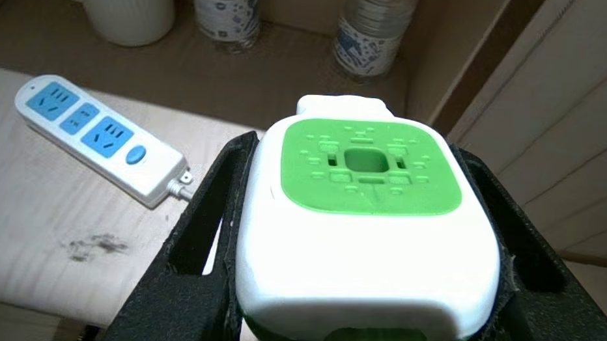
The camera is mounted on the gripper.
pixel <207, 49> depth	47.1 cm.
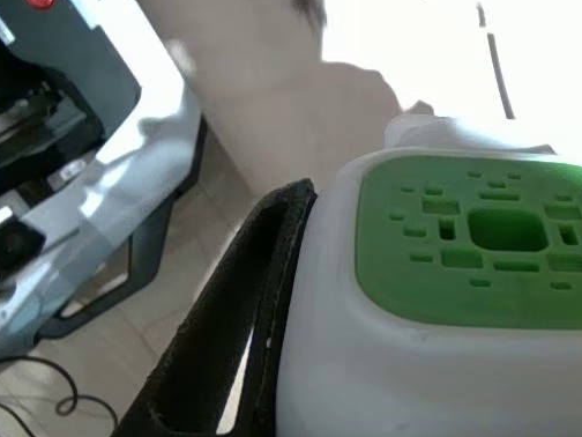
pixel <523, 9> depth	28.6 cm.
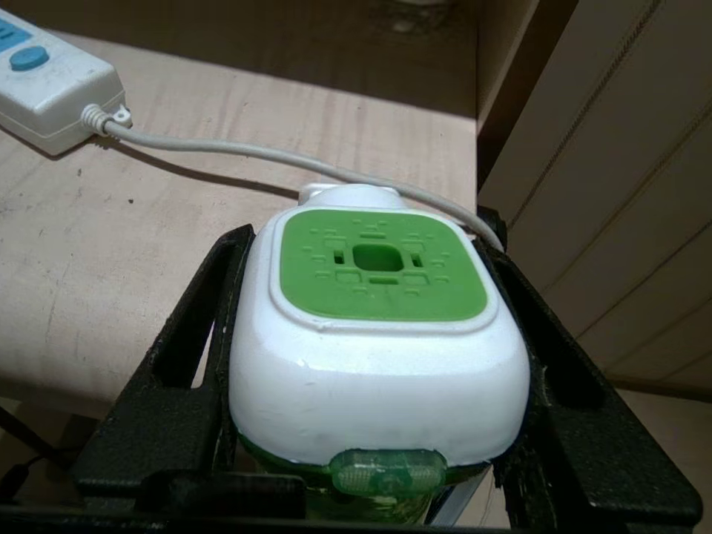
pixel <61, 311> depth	19.1 cm.
